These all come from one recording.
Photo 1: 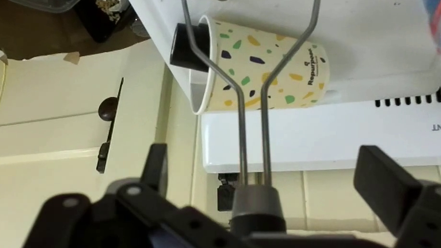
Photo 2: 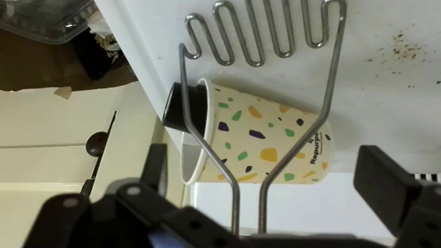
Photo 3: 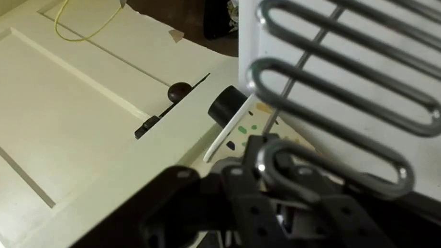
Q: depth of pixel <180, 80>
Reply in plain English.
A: Around 845mm.
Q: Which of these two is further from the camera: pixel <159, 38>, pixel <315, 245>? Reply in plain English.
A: The farther one is pixel <159, 38>.
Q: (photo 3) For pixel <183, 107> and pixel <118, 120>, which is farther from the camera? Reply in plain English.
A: Pixel <118, 120> is more distant.
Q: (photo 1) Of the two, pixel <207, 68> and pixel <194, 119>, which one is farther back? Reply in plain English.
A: I'd go with pixel <194, 119>.
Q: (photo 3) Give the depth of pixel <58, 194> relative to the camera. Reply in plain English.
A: Estimated at 693mm.
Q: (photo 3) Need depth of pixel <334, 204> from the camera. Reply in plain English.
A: Close to 103mm.
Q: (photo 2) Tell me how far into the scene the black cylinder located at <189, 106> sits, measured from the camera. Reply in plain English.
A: Approximately 272mm.
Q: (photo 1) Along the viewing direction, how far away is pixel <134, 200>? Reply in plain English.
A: Estimated at 108mm.
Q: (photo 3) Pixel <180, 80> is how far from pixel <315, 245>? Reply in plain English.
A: roughly 772mm
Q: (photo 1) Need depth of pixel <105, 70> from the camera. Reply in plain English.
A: Looks like 862mm.
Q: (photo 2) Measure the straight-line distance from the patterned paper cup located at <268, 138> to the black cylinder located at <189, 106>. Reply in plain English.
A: 65mm or so.
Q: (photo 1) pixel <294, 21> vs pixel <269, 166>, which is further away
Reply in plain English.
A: That would be pixel <294, 21>.
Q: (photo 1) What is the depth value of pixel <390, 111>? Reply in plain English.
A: 436mm or so.
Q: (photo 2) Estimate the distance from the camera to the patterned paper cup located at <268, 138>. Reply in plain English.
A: Looks like 262mm.
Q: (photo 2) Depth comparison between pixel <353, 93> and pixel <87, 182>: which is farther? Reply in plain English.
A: That's pixel <87, 182>.
